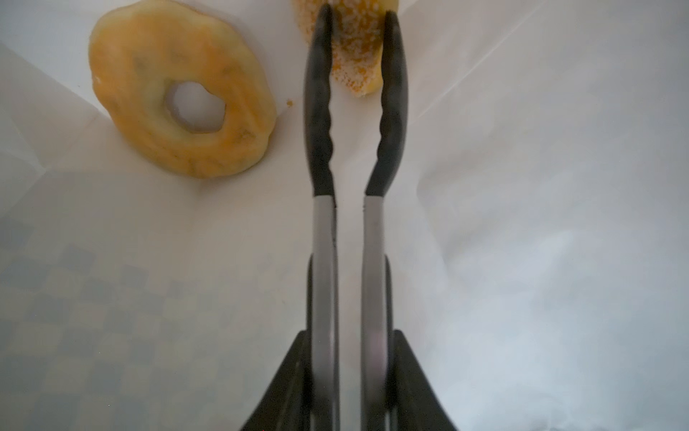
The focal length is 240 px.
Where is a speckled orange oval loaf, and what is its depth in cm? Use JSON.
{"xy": [156, 45], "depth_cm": 14.2}
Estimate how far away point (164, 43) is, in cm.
14.2
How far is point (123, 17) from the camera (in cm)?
13.3
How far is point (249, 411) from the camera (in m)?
0.194
